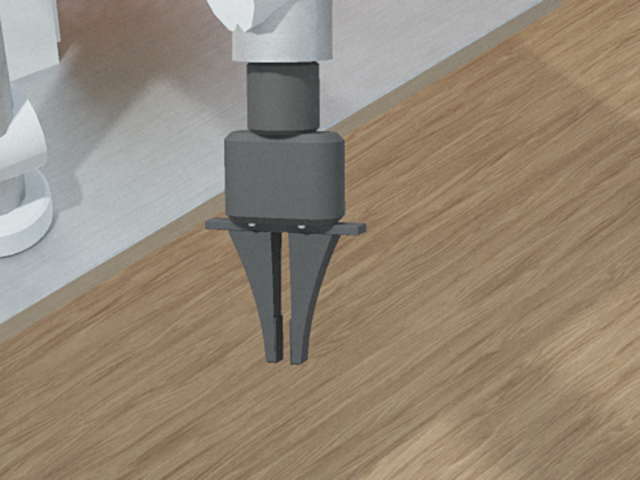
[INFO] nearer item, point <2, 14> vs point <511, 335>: point <2, 14>
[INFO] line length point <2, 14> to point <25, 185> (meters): 0.2
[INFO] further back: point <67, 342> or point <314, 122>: point <67, 342>
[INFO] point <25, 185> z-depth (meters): 1.7
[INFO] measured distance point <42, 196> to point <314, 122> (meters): 0.6
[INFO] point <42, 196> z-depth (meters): 1.7
